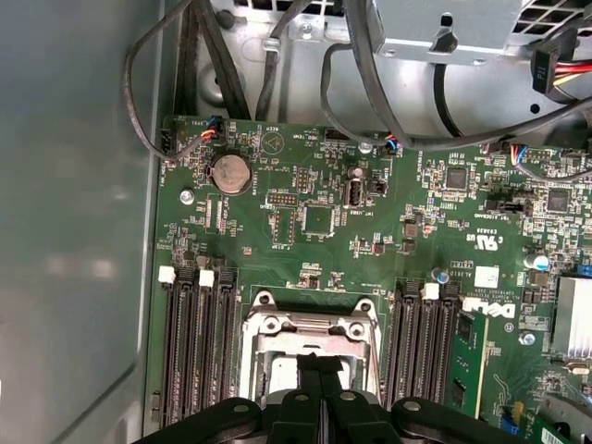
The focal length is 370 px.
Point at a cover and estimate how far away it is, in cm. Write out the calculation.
Location: (309, 326)
Opposite edges: (241, 347), (378, 352)
Size in the image = sqrt((378 - 241)^2 + (352 - 347)^2) = 137 px
Actual size: about 7.5 cm
Distance from the camera = focal length * actual size / size in the image = 370 * 7.5 / 137 = 20.3 cm
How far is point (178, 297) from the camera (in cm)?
19.7
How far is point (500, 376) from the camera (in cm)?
20.6
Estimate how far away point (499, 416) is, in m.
0.207
